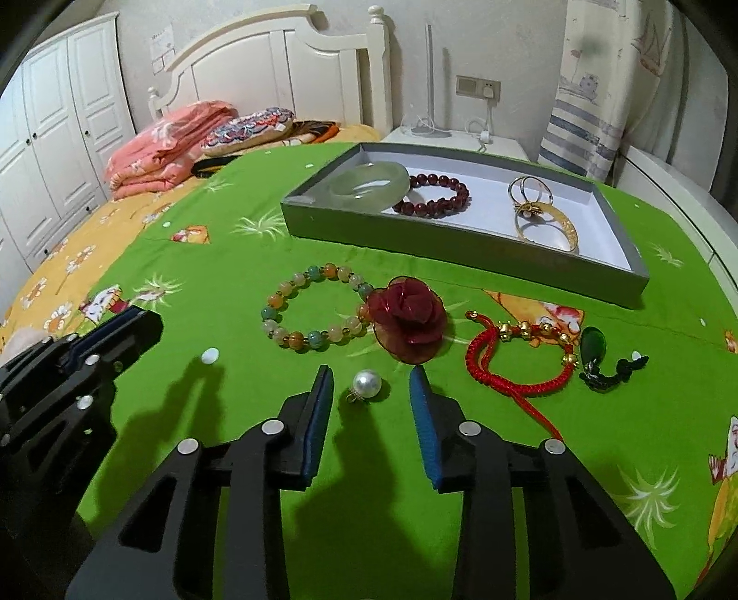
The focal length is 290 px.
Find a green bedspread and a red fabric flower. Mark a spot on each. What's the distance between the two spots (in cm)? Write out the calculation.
Green bedspread: pixel (370, 530), depth ≈ 9.2 cm
Red fabric flower: pixel (408, 313), depth ≈ 13.8 cm
Gap in the image plane ≈ 9.2 cm
Depth gap = 13.8 - 9.2 = 4.6 cm
Total distance = sqrt(gap in the image plane^2 + depth gap^2) = sqrt(9.2^2 + 4.6^2) = 10.3 cm
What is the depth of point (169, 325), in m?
0.174
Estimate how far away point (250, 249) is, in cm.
22.3
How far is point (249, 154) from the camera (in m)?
0.438
